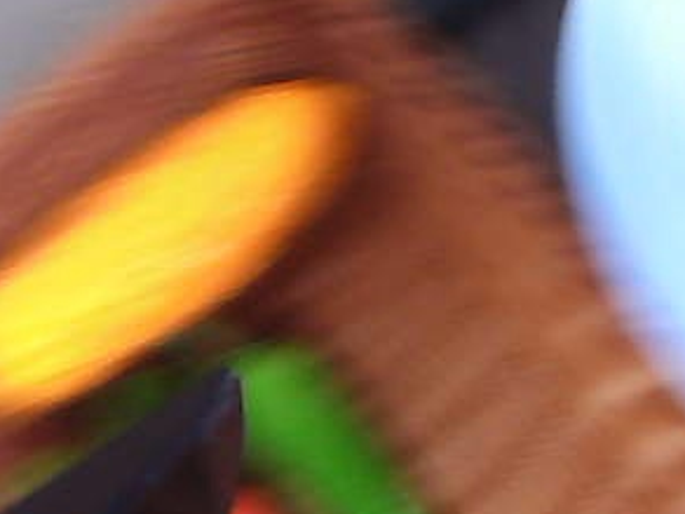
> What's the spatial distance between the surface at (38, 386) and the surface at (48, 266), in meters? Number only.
0.034
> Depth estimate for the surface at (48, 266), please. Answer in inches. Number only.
12.7
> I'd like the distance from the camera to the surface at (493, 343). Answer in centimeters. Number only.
34.3
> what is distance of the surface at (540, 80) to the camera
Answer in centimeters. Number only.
35.5
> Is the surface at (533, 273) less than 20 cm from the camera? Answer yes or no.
No
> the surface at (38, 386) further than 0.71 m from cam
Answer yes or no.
No
